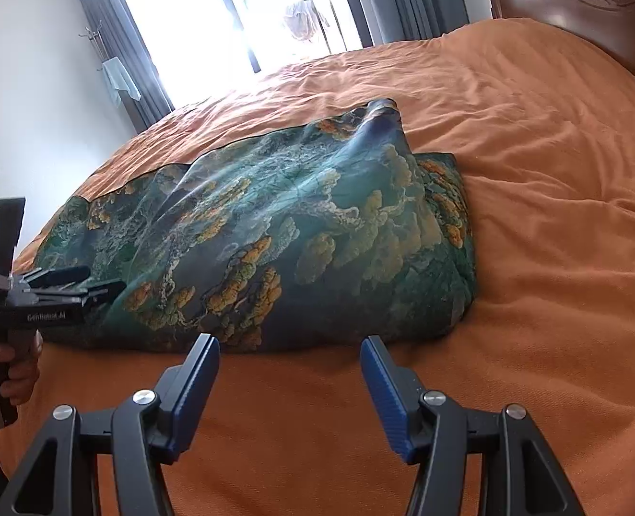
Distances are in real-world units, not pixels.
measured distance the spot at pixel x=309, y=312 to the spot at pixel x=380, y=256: 5cm.
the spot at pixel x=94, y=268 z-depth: 28cm.
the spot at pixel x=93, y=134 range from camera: 171cm.
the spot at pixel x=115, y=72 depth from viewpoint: 164cm.
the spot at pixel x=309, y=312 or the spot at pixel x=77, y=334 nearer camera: The spot at pixel x=309, y=312.
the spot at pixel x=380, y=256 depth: 17cm.
